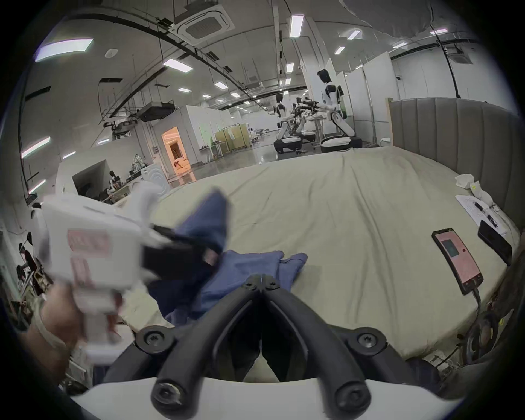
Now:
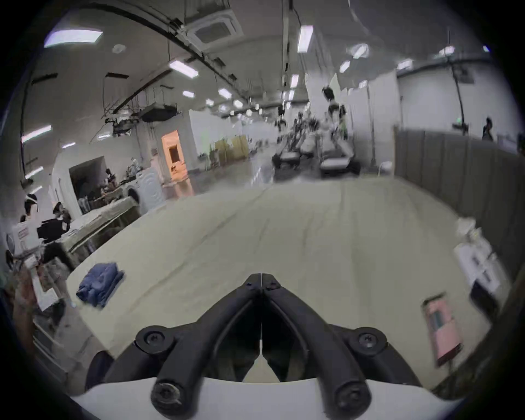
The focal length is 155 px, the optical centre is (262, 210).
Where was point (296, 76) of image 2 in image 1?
[291, 64]
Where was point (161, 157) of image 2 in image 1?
[163, 154]
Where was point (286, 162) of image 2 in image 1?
[288, 146]
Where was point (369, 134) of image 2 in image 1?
[368, 113]
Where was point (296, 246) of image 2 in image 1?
[302, 201]
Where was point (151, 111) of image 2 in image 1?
[148, 110]
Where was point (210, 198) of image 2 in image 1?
[217, 179]
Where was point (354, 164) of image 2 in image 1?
[356, 141]
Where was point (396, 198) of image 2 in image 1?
[395, 162]
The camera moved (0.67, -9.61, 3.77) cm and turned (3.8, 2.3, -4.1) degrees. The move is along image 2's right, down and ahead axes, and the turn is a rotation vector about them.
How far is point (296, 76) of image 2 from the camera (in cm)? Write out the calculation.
In image 1: (291, 64)
Lens distortion: too large to triangulate
Depth ≈ 497.1 cm
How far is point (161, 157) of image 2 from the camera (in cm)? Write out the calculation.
In image 1: (163, 154)
Lens distortion: too large to triangulate
Depth ≈ 658.9 cm
